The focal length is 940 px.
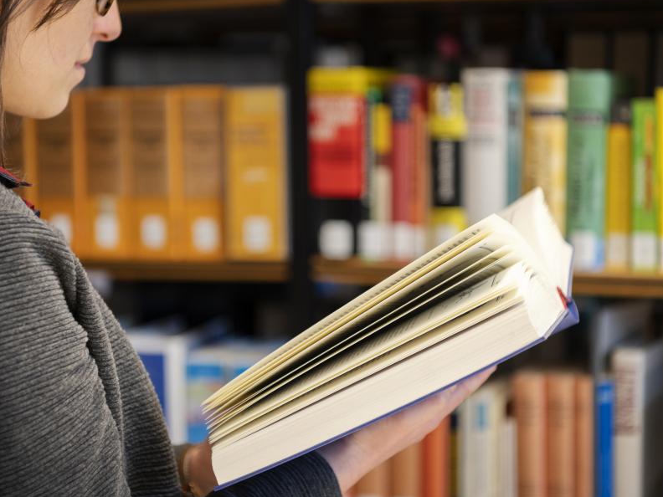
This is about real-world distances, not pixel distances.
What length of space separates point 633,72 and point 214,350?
950 mm

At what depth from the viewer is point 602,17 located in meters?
1.85

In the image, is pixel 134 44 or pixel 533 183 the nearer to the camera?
pixel 533 183

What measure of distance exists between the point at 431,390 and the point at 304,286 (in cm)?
106

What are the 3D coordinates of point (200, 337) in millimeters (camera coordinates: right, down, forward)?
(-265, 180, 1888)

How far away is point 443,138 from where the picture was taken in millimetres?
1631

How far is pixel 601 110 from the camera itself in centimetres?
158

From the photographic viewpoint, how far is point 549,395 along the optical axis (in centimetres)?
164

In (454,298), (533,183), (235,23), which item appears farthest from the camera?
(235,23)

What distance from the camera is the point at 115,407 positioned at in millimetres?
703

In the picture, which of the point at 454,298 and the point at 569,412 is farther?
the point at 569,412

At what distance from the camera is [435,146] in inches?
64.5

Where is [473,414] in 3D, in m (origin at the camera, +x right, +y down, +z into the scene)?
(0.25, 0.29, 1.66)

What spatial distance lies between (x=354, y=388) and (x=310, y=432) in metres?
0.05

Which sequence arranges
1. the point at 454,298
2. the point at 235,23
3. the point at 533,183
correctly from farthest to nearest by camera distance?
the point at 235,23, the point at 533,183, the point at 454,298

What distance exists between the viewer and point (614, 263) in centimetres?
161

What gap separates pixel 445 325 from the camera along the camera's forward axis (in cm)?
67

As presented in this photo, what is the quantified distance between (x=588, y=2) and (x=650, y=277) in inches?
22.3

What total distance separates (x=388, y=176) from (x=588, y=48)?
0.47 meters

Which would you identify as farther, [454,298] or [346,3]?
[346,3]

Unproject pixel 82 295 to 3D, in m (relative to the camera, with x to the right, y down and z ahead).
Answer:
(-0.18, 0.03, 0.68)

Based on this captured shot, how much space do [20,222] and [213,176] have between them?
1.15 m

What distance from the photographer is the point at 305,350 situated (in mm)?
712
